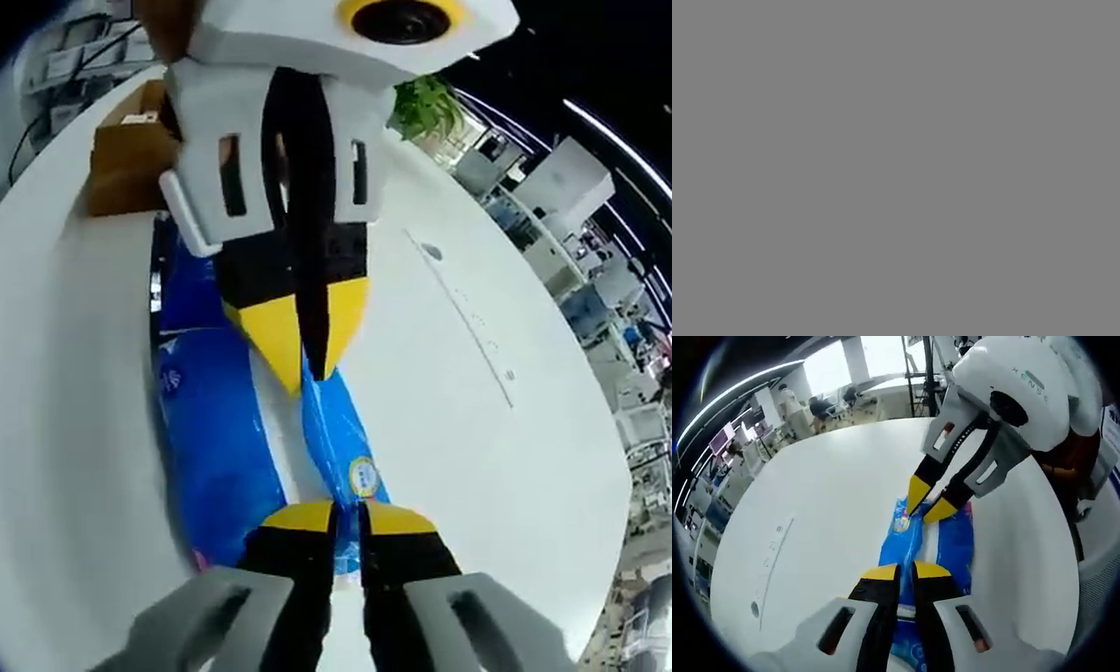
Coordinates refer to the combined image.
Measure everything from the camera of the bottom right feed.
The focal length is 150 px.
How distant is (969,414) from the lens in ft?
0.303

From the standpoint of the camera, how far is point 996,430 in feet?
0.301

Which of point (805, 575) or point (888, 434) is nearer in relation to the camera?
point (805, 575)

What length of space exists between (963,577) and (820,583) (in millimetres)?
189

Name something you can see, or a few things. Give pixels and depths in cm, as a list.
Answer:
- soft pack [942,546]: 13.0 cm
- table [826,511]: 25.5 cm

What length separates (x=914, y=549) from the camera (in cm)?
13.1

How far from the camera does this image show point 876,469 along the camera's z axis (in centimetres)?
30.9

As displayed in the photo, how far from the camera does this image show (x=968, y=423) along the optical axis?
0.096 m

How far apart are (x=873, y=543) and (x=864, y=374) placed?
5012 millimetres

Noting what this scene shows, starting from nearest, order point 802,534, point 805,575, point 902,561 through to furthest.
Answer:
point 902,561 → point 805,575 → point 802,534

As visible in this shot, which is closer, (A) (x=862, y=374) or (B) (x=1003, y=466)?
(B) (x=1003, y=466)

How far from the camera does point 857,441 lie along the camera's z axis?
0.418 m

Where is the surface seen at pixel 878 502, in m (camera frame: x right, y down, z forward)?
(-0.040, 0.007, 0.249)

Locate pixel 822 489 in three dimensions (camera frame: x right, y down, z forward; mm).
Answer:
(-180, -19, 299)

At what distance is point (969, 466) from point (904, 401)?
7.376ft

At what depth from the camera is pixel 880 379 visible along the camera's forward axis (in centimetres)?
335.5

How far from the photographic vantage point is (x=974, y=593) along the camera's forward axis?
135 mm

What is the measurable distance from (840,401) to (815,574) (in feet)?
14.346
